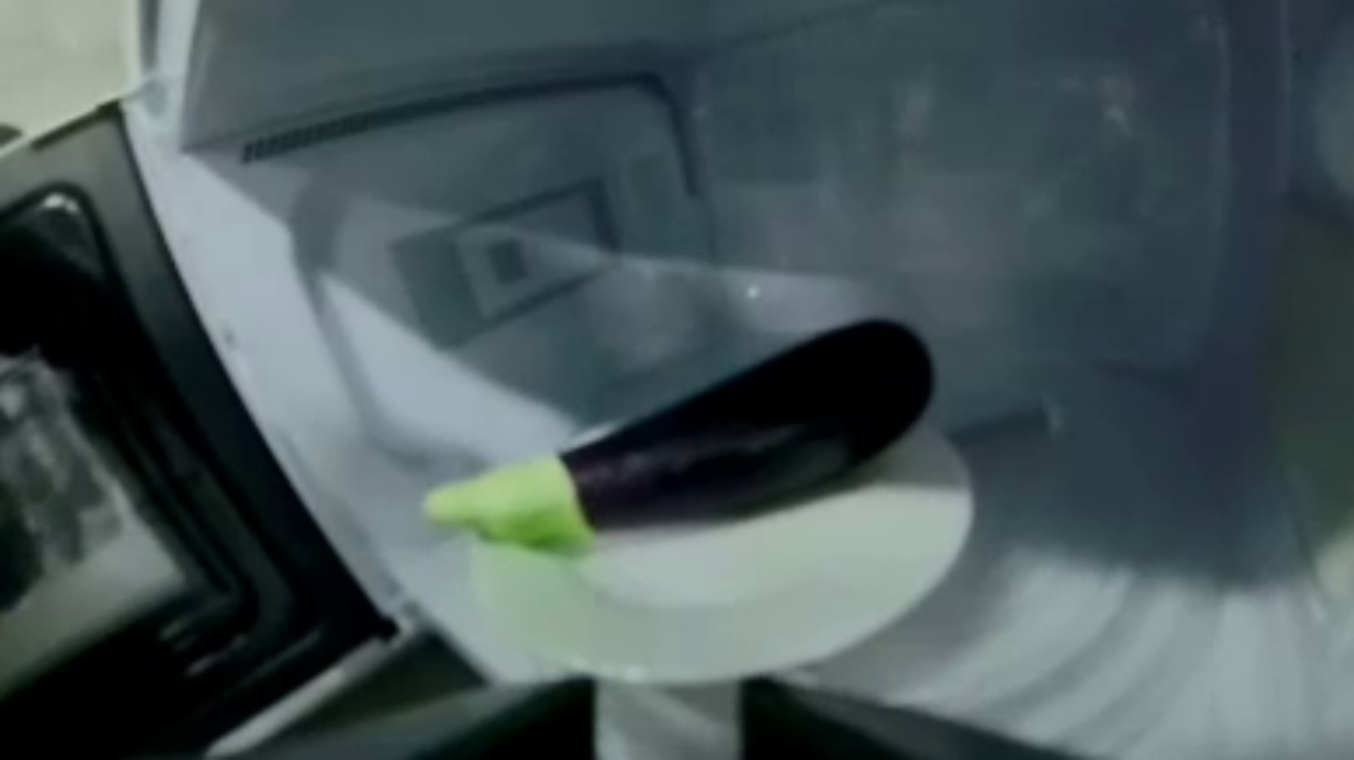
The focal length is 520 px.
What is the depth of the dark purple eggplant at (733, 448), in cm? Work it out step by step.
Physical span ≈ 13.6 cm
Edge pixels: (508, 541), (932, 367)
Span in the image = √((932 - 508)² + (541 - 367)²) = 458 px
Distance = focal length × physical span / span in the image = 520 × 13.6 / 458 = 15.4 cm
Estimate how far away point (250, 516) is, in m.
0.169
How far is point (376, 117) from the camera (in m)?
0.163
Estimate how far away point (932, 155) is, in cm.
21.3
